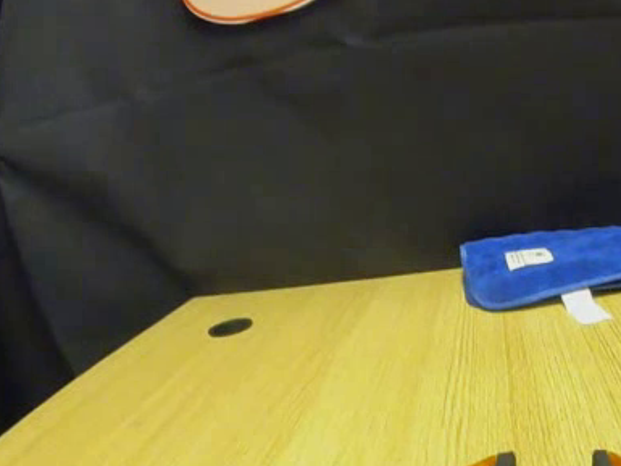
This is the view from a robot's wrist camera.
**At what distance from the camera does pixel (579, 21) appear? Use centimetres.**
49.2

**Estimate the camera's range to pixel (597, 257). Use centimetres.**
49.9

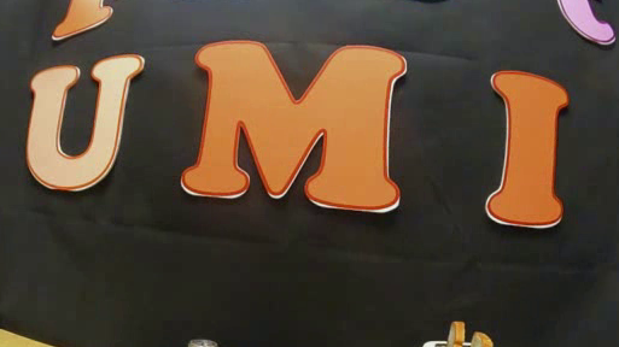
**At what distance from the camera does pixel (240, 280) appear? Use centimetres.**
61.9

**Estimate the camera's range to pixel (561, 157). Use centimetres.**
60.9

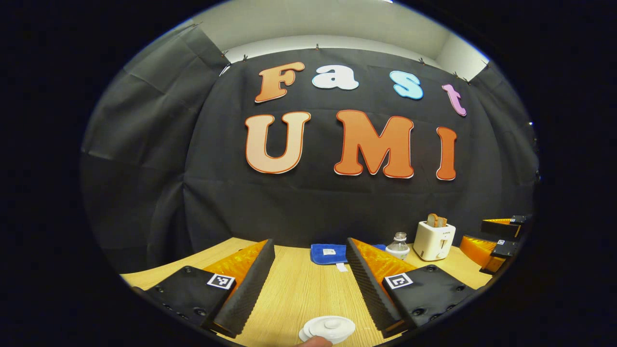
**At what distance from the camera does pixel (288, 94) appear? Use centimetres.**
68.5

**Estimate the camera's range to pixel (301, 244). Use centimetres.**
67.2

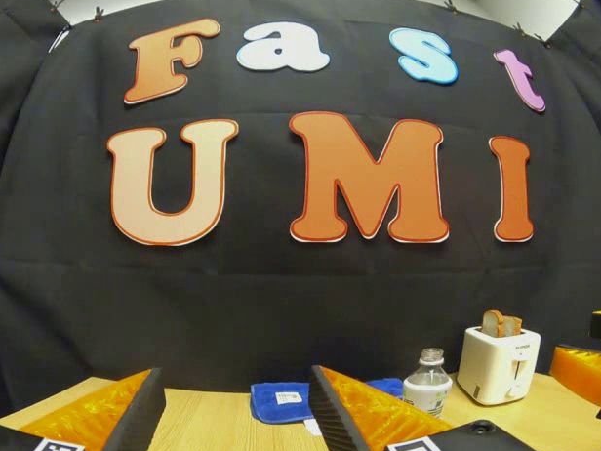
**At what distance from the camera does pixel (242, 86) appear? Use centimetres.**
69.6

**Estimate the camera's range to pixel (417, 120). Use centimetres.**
70.3

